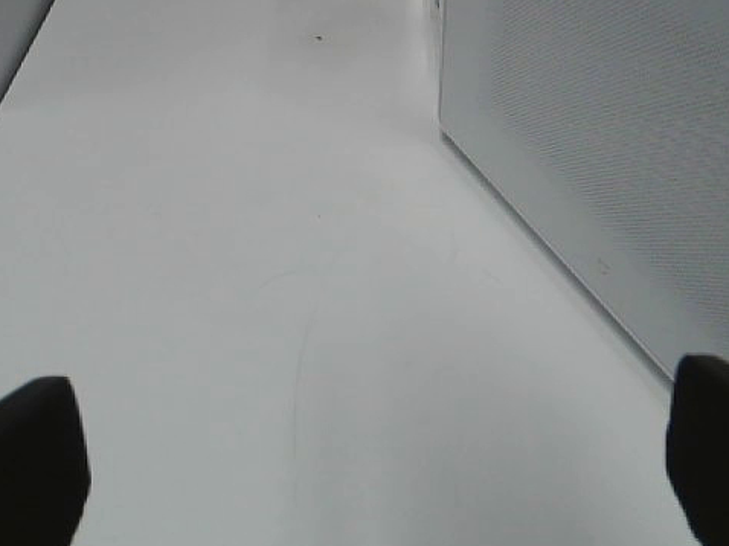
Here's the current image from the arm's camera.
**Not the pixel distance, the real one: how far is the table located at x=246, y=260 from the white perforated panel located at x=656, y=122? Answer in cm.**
25.7 cm.

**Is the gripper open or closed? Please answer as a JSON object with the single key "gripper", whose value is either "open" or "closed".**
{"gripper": "open"}

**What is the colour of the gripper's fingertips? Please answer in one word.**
Black

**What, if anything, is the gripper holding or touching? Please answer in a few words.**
Nothing

